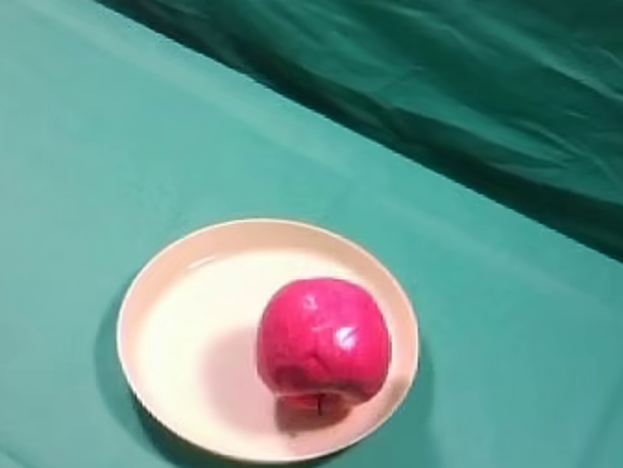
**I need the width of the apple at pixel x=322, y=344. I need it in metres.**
About 0.073 metres.

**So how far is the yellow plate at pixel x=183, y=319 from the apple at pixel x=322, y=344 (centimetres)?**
About 12.4 centimetres.

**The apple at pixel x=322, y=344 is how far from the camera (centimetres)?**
About 47.6 centimetres.

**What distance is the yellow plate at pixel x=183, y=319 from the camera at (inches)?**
About 22.3 inches.

